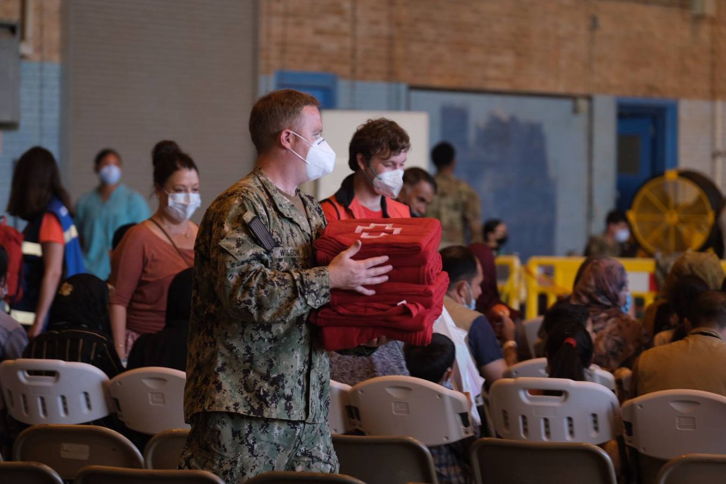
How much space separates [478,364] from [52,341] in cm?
173

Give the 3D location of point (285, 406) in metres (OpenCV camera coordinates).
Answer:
(-0.18, 0.39, 4.25)

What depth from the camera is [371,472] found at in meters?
5.61

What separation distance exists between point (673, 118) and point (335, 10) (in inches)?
207

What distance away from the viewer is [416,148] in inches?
695

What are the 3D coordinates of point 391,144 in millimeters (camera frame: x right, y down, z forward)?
(111, -374, 6992)

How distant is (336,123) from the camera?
56.3 ft

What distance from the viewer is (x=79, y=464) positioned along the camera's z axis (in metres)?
5.78

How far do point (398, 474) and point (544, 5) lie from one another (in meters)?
15.9

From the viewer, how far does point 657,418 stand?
19.4ft

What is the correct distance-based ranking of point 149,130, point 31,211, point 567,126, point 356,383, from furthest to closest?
point 567,126, point 149,130, point 31,211, point 356,383

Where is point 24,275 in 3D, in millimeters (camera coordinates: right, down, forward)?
(-1666, 165, 8930)

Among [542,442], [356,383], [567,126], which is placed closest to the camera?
[542,442]

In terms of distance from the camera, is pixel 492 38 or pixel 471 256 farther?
pixel 492 38

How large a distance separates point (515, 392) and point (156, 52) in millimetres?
12119

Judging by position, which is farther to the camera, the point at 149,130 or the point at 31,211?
the point at 149,130

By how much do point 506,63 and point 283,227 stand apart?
16.6 m

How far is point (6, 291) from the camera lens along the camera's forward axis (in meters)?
8.07

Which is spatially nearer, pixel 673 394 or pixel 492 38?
pixel 673 394

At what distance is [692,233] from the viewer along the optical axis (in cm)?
1778

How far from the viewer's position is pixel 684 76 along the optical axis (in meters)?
22.5

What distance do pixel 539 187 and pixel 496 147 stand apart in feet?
2.74

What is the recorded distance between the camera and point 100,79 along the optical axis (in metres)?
17.5
